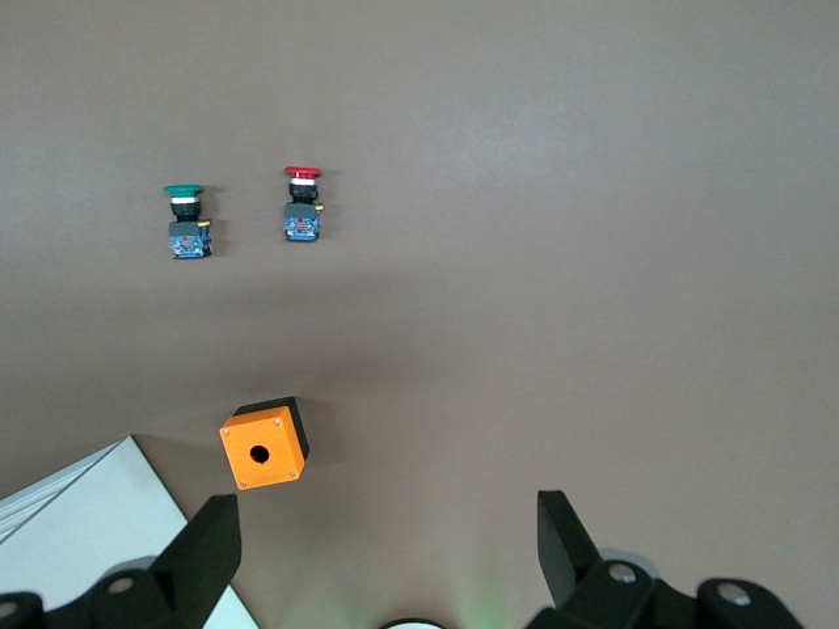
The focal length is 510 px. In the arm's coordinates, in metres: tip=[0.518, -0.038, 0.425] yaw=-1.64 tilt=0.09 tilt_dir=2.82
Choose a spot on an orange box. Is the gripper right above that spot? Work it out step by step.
Orange box: at (264, 438)
Spot straight below the gripper: (417, 291)
Offset right in the image ≈ -0.171 m
Offset up in the image ≈ -0.153 m
Image right, in the arm's axes = (cos(yaw), sin(yaw)) = (cos(-1.64), sin(-1.64)) = (-0.069, -0.998)
Image up, in the arm's axes = (-sin(yaw), cos(yaw)) = (0.998, -0.069)
Move = offset right · image right + offset up · image up = -0.171 · (-0.069, -0.998) + (-0.153) · (0.998, -0.069) = (-0.141, 0.181) m
New position = tip + move = (0.518, -0.038) + (-0.141, 0.181) = (0.377, 0.143) m
Distance to move = √((-0.141)² + 0.181²) = 0.229 m
Lined up (within 0.02 m)? 0.229 ≥ 0.02, so no
